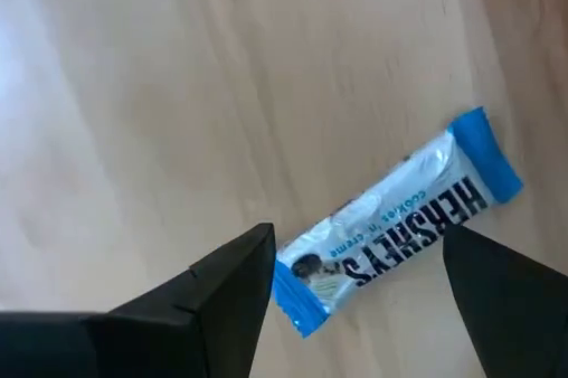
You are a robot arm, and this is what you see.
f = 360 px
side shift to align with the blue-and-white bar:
Right 12 millimeters
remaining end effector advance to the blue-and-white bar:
12 millimeters
